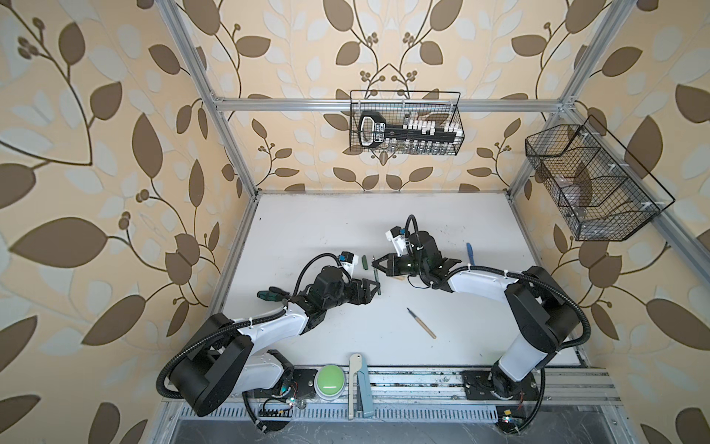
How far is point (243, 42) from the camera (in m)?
0.806
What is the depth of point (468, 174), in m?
1.186
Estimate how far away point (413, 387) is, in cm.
75.4
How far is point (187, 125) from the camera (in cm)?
83.8
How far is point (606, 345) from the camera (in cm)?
78.0
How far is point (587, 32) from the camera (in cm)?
78.2
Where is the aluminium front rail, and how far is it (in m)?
(392, 384), 0.759 m
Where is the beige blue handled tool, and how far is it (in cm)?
(356, 369), 74.6 cm
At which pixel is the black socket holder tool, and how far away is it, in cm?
(374, 131), 85.2 cm
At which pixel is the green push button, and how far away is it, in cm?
(330, 379), 73.9 cm
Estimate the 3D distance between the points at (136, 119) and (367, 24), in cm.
64.6
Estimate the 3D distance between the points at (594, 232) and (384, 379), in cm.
66.3
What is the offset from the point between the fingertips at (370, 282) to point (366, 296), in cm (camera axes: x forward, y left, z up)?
-9.6, 1.3, -1.8
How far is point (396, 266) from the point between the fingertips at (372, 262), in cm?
10.8
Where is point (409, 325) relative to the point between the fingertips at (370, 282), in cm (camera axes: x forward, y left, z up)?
0.8, -12.1, -13.6
